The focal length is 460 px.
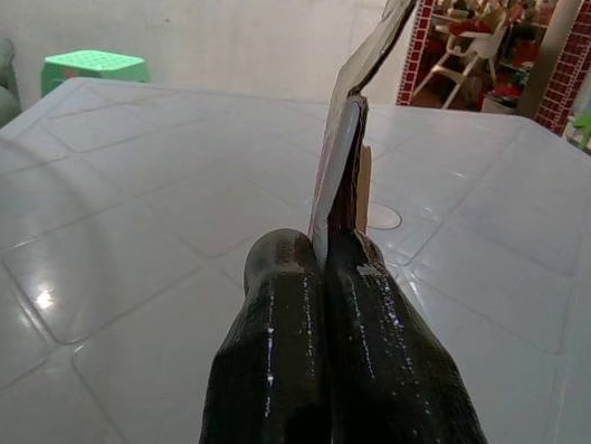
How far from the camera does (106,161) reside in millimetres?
442

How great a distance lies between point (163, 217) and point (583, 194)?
0.46 m

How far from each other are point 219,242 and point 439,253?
0.17m

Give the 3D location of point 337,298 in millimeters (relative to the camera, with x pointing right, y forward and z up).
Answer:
(7, 72, -12)

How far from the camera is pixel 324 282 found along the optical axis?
3.05 inches

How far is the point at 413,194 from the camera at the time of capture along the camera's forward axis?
0.46 m

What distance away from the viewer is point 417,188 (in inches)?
18.87

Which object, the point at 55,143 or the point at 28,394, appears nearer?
the point at 28,394

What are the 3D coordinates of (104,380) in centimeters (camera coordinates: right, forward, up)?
(-9.3, 22.0, -7.8)

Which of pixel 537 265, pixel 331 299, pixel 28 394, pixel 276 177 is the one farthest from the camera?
pixel 276 177

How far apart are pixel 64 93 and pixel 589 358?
2.153 ft

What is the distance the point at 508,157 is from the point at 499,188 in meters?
0.13

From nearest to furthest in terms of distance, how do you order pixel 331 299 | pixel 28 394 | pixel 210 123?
pixel 331 299
pixel 28 394
pixel 210 123

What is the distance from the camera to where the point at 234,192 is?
16.42 inches

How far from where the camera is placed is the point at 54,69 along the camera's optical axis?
53.12 inches

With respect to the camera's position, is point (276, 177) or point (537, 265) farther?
point (276, 177)

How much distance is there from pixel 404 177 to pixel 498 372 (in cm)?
27.7

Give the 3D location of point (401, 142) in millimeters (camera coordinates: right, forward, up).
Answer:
(142, 610, 106)

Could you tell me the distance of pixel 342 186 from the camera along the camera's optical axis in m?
0.09

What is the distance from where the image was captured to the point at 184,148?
0.50 m

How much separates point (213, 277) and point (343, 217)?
225mm

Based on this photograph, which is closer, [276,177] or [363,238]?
[363,238]

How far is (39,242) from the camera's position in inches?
12.29
